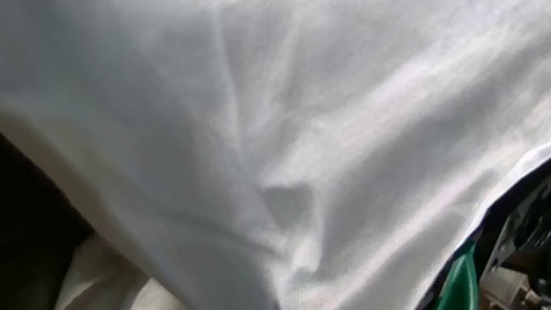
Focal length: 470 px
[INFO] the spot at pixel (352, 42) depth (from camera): 4.0 in
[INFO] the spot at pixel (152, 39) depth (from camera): 3.1 in
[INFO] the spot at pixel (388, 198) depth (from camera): 4.5 in
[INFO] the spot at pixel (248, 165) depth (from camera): 3.6 in
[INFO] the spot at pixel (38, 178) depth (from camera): 3.3 in
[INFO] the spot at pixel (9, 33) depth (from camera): 2.6 in
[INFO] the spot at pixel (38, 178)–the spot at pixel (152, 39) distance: 1.3 in
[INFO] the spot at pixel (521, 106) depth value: 5.3 in
